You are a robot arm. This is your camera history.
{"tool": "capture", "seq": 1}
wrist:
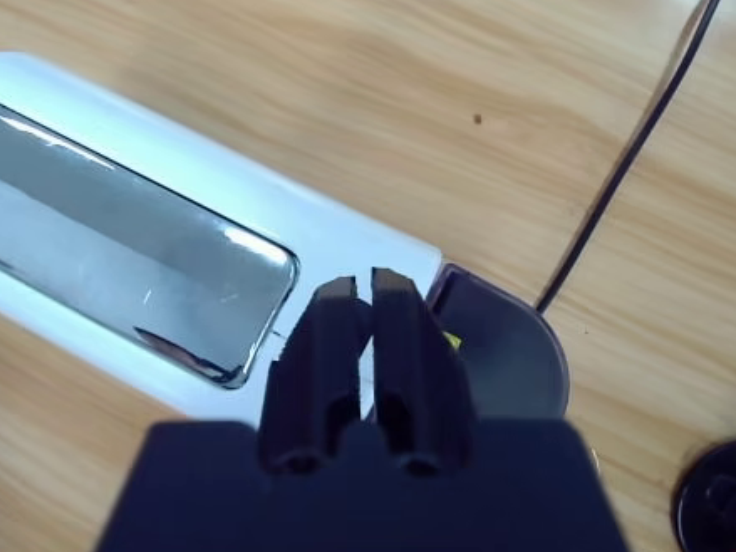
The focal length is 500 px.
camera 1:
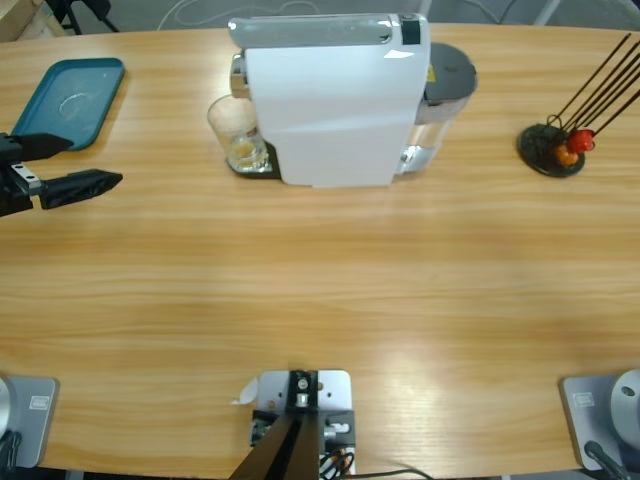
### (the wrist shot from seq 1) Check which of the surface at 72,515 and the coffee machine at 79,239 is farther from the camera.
surface at 72,515

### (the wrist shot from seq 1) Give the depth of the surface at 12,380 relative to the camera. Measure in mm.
390

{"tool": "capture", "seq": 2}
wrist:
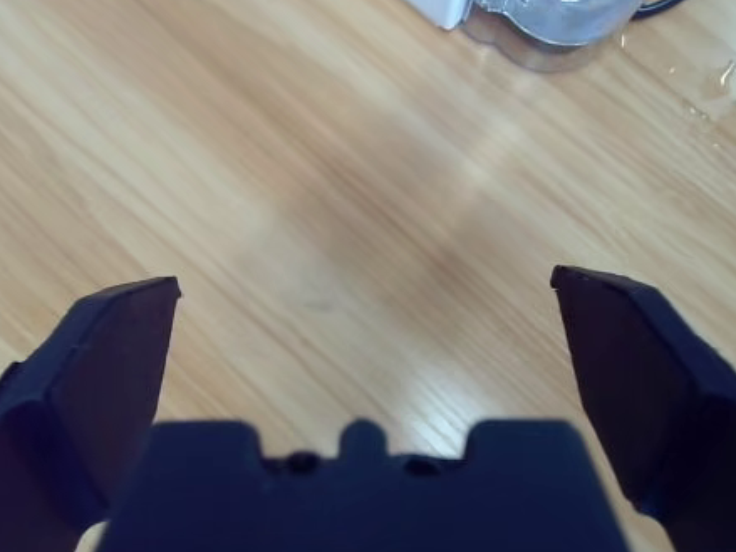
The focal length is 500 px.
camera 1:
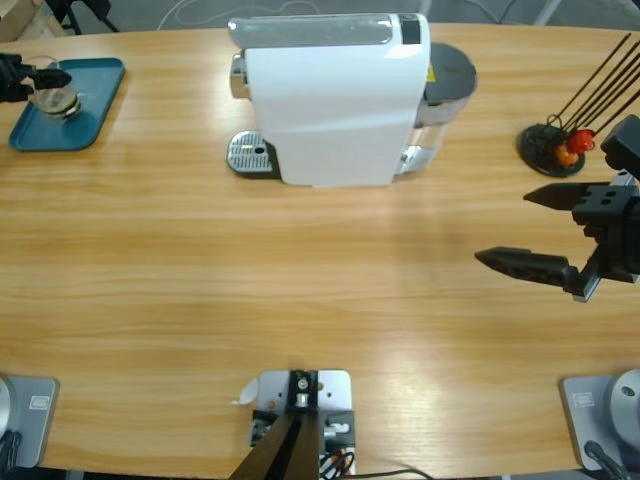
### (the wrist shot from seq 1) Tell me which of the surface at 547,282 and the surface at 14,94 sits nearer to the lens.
surface at 14,94

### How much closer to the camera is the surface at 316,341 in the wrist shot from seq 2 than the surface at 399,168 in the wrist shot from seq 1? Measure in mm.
132

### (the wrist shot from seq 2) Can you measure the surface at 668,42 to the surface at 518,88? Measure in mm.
81

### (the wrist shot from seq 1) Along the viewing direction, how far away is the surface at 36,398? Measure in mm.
388

